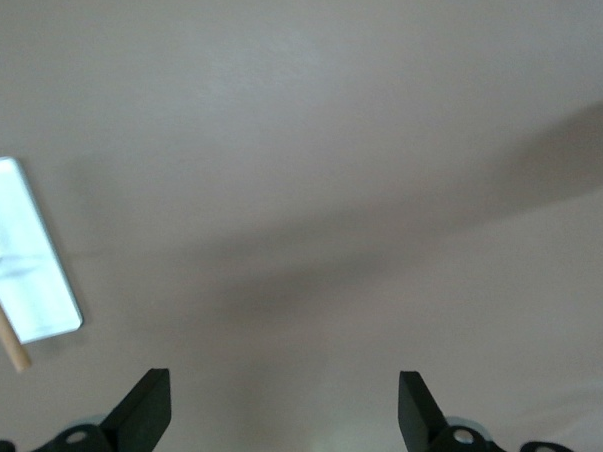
Let me know the depth of the surface at x=488, y=30.
500 mm.
Depth to the surface at x=530, y=18, please.
The surface at x=530, y=18 sits about 500 mm away.
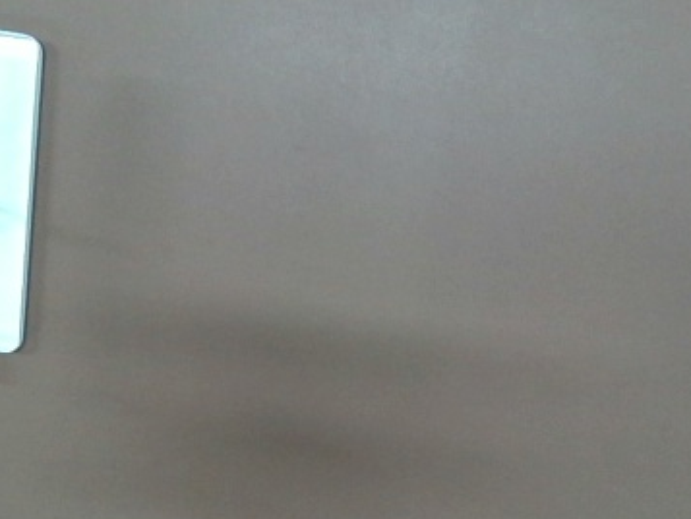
Let me know the depth of the surface at x=620, y=407.
571 mm.
Depth to the surface at x=448, y=231, please.
The surface at x=448, y=231 sits about 559 mm away.
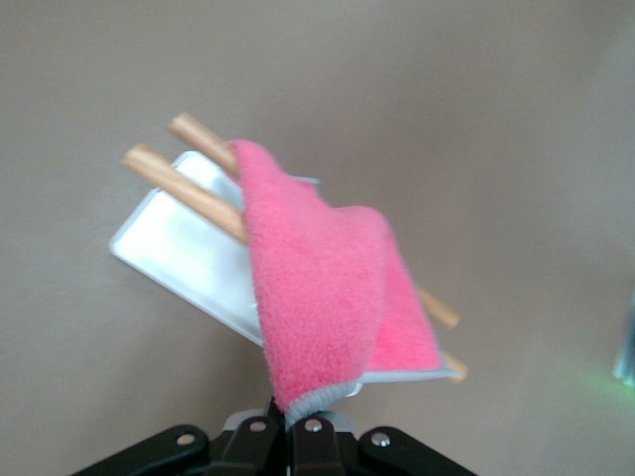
Let me know the depth of the surface at x=2, y=355.
275 mm.
Depth to the surface at x=274, y=334, please.
The surface at x=274, y=334 sits about 145 mm away.
